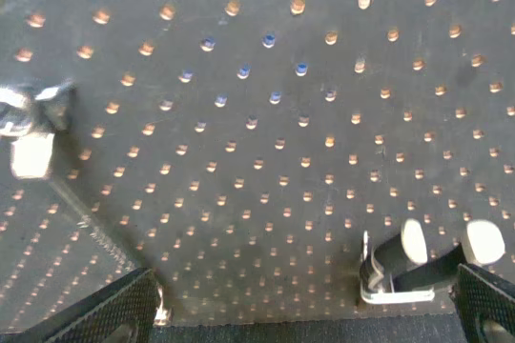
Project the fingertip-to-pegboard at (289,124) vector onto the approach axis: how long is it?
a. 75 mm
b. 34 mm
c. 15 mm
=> a.
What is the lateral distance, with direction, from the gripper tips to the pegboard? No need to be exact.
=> 10 mm left.
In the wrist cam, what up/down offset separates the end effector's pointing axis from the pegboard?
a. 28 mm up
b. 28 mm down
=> a.
